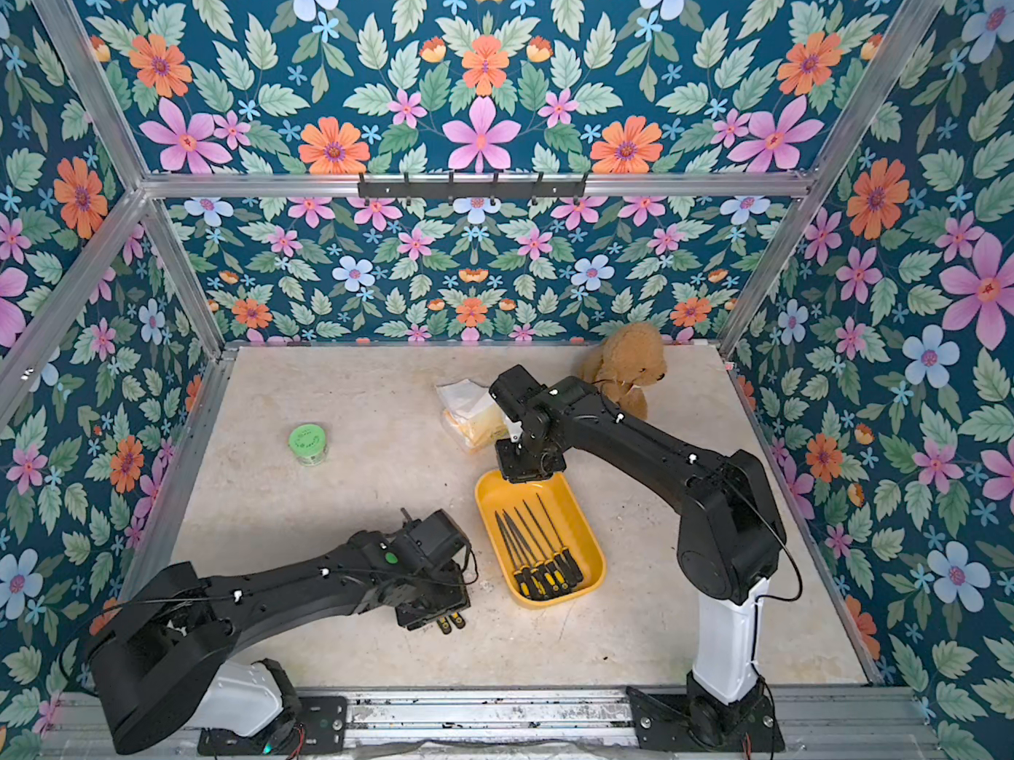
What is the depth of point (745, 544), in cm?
52.5
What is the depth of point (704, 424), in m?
1.103
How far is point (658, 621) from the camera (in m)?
0.847
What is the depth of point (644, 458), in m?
0.571
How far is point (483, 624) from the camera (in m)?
0.847
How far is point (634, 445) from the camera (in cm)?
58.4
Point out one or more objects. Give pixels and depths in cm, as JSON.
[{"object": "green round lid", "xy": [308, 442], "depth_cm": 100.5}]
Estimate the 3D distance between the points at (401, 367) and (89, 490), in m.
0.619
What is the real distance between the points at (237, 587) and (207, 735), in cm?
42.7
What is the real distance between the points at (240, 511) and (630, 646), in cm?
70.1
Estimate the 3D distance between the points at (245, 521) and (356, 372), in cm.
38.9
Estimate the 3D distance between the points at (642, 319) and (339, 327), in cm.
69.3
